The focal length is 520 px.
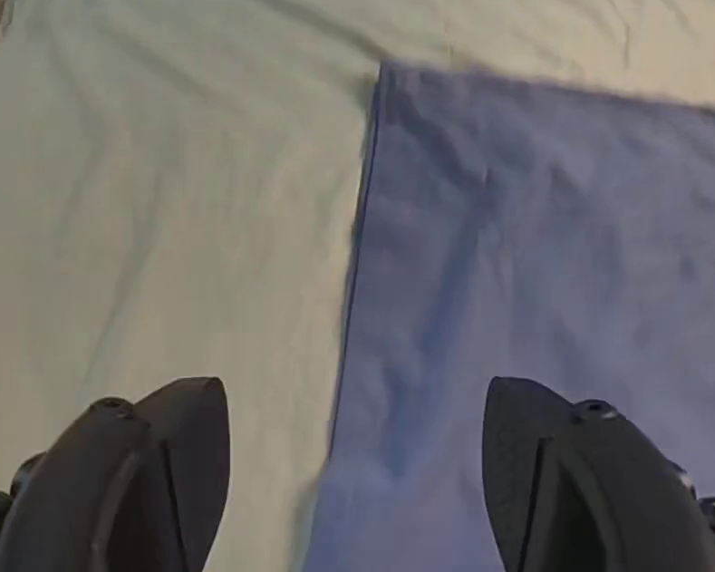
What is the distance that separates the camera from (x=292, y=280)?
0.31m

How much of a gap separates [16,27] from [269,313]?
573mm

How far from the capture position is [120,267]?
31.3cm

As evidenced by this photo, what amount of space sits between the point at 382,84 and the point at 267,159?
0.13 metres

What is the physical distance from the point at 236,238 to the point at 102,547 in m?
0.28

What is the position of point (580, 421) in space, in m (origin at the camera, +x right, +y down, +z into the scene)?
(0.041, 0.027, 0.091)

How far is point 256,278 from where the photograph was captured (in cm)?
31.1

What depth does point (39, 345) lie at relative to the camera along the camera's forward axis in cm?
27.8

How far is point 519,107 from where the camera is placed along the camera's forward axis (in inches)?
16.15

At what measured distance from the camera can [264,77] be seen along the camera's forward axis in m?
0.43

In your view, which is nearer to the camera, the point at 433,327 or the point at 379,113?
the point at 433,327

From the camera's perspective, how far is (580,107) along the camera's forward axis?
0.41 metres

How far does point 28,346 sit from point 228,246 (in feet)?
0.47

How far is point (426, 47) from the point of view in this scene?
1.534ft

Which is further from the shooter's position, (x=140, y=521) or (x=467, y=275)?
(x=467, y=275)

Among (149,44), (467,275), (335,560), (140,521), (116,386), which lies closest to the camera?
(140,521)

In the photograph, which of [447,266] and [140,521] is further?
[447,266]

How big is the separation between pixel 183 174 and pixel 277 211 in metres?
0.08

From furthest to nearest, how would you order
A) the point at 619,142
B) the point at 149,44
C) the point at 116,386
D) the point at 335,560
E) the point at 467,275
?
the point at 149,44 → the point at 619,142 → the point at 467,275 → the point at 116,386 → the point at 335,560

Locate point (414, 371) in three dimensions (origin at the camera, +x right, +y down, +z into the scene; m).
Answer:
(0.030, 0.047, 0.278)

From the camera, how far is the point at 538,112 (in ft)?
1.33

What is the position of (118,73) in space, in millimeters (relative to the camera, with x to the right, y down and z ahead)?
(-240, -199, 443)

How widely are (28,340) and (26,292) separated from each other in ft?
0.12
